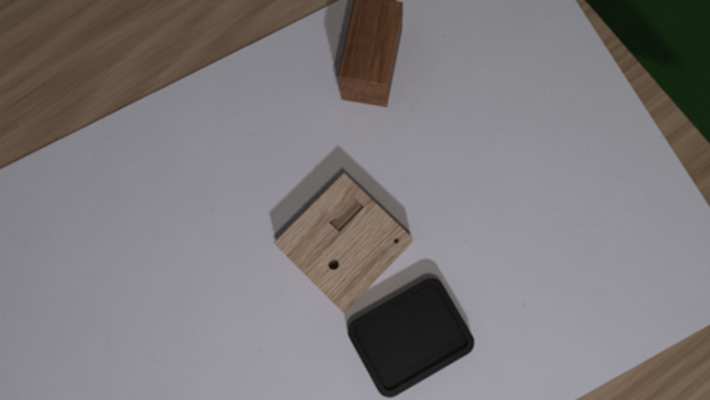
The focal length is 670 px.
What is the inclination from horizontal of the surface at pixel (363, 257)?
Roughly 0°
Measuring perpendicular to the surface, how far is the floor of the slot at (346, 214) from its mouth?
Roughly 0.9 cm
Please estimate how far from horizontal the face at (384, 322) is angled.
Roughly 0°
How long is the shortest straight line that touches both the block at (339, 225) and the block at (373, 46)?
Roughly 7.2 cm
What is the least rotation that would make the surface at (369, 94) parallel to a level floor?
Roughly 90°
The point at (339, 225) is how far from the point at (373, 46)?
Roughly 15.3 cm
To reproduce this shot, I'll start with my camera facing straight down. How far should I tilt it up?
Roughly 13°
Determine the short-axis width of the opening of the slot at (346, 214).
Roughly 1.2 cm
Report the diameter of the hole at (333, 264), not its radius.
Roughly 0.9 cm
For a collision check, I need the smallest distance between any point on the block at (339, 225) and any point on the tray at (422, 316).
Roughly 1.1 cm
